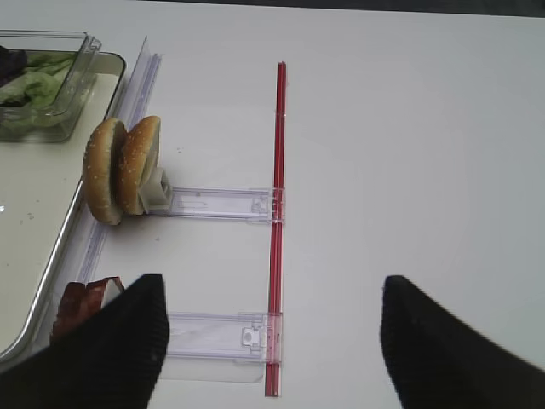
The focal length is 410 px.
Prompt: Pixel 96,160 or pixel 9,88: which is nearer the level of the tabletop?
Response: pixel 9,88

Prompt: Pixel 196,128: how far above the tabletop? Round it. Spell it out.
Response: zero centimetres

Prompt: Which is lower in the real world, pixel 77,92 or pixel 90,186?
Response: pixel 77,92

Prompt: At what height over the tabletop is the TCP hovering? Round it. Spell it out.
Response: twenty-two centimetres

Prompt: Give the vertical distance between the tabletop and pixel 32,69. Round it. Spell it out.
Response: two centimetres

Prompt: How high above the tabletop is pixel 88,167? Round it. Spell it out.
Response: eight centimetres

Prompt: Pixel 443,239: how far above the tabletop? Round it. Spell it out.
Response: zero centimetres

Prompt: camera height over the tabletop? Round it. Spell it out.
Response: thirty-four centimetres

